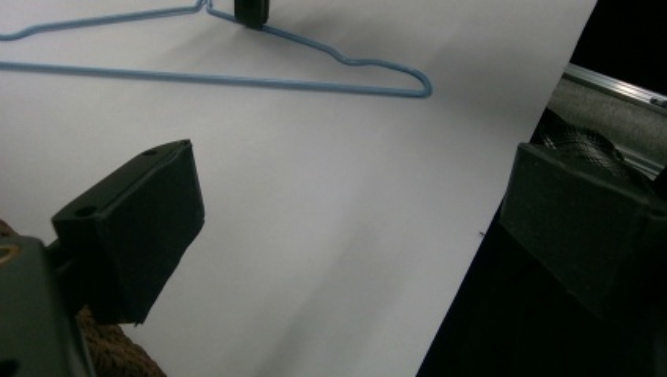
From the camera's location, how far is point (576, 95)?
3.707 ft

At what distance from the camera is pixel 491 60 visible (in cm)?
29.0

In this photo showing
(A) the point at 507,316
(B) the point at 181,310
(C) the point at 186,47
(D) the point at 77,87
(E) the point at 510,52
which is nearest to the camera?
(B) the point at 181,310

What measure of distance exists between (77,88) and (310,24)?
0.190m

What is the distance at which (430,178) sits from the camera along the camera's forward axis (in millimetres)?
208

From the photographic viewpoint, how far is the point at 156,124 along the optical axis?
0.726 feet

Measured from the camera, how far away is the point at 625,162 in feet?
0.971

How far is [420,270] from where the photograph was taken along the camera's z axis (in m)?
0.172

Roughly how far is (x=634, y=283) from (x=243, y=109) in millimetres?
221

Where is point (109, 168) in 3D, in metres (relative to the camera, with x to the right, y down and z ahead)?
(-0.130, -0.011, 0.198)

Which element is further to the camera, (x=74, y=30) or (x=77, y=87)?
(x=74, y=30)

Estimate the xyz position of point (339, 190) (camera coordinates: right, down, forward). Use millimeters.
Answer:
(4, 2, 199)

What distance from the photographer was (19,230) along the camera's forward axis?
17.3cm

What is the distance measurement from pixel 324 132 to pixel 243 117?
57 millimetres

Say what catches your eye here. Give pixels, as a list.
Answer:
- hanger [235,79]

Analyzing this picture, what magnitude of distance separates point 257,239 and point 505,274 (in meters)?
0.146

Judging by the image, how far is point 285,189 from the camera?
0.197m

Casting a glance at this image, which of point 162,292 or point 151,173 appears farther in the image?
point 162,292
